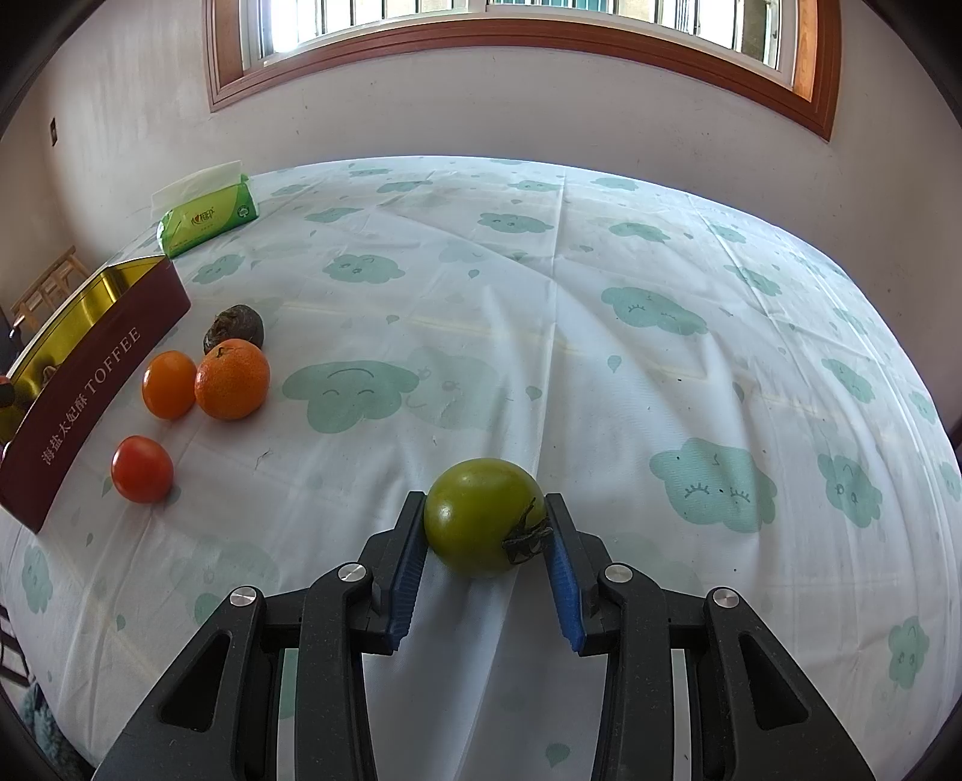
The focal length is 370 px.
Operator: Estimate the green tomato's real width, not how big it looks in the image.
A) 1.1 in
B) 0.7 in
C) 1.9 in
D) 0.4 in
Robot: A
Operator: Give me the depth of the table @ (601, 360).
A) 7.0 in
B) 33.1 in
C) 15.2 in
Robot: A
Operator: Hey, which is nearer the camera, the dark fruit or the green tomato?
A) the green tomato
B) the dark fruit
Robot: A
